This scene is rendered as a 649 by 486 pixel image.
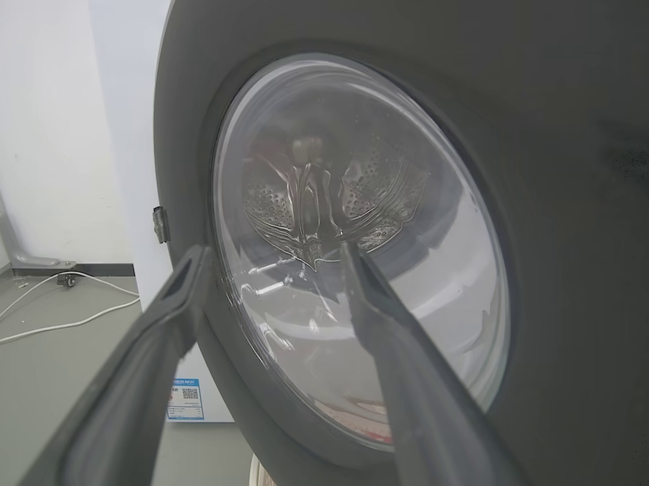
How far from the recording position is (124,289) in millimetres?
1047

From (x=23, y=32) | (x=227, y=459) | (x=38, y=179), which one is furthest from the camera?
(x=38, y=179)

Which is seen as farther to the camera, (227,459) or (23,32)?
(23,32)

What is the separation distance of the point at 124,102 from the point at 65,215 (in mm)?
875

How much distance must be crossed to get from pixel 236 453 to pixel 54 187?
96.0cm

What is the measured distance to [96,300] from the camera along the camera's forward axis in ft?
3.23

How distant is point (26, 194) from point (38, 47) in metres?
0.46

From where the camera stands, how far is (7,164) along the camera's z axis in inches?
35.54

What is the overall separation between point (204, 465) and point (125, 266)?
30.31 inches

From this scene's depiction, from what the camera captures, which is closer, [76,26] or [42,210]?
[76,26]

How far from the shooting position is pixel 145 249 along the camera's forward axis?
17.84 inches

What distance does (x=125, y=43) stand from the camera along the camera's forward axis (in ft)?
1.14

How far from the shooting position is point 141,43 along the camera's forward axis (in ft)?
1.15

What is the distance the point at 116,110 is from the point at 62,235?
0.91m

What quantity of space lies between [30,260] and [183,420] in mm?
880

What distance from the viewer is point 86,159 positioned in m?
0.93

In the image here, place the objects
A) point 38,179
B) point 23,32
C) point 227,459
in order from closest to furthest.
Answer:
point 227,459 < point 23,32 < point 38,179

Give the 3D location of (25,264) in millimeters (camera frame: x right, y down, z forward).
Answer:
(-1022, 78, 1011)

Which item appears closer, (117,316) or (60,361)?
(60,361)

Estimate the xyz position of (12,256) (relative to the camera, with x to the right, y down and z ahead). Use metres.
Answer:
(-1.068, 0.051, 1.004)

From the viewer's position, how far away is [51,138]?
0.89m

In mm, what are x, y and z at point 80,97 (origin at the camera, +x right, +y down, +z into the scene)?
(-690, -415, 846)

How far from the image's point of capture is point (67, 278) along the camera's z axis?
103.7 cm
